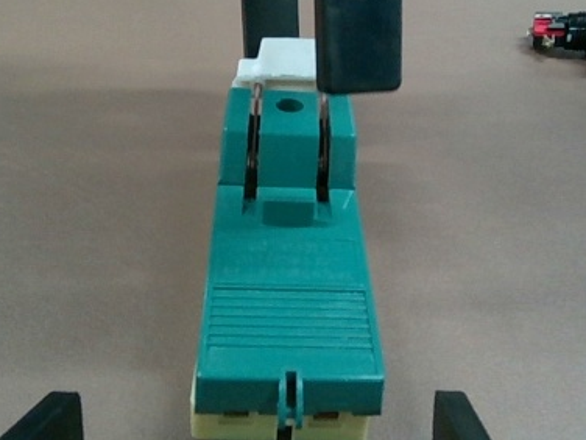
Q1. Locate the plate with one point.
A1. plate not visible

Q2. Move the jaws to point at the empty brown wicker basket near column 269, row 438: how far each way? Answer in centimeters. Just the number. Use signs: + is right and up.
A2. no empty brown wicker basket in this image

